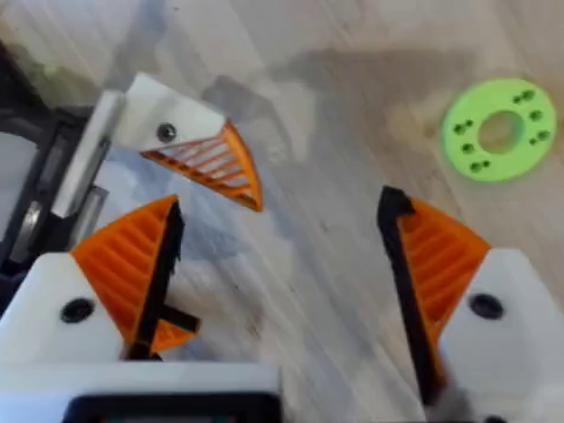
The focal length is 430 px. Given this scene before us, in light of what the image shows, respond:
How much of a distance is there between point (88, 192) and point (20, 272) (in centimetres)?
5.5

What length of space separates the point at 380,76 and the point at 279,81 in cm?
8.8

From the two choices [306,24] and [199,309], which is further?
[199,309]

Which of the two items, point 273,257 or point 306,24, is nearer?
point 306,24

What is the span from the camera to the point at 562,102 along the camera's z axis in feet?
1.22

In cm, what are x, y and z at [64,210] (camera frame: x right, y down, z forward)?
(-11.3, 0.0, 22.0)

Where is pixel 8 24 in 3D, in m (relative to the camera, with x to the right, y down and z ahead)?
(-0.252, -0.173, 0.387)

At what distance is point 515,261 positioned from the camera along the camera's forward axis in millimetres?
125

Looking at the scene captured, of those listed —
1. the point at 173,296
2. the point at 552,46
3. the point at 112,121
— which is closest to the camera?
the point at 112,121

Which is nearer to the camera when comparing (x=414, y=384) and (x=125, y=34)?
(x=125, y=34)

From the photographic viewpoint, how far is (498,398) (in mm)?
93

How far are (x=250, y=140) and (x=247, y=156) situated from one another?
0.17 m

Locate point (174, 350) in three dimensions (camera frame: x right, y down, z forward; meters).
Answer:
(-0.119, 0.155, 0.476)

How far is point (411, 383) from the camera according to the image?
46.4 centimetres

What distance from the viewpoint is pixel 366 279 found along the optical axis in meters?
0.43

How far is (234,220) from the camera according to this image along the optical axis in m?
0.42

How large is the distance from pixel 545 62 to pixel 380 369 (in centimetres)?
33.0

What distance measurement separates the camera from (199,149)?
23.9cm

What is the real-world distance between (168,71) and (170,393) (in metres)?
0.34

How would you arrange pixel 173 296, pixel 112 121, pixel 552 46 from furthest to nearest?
1. pixel 173 296
2. pixel 552 46
3. pixel 112 121

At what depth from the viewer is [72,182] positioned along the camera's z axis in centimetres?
21.7

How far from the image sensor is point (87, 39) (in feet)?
1.26

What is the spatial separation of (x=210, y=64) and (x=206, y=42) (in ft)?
0.06
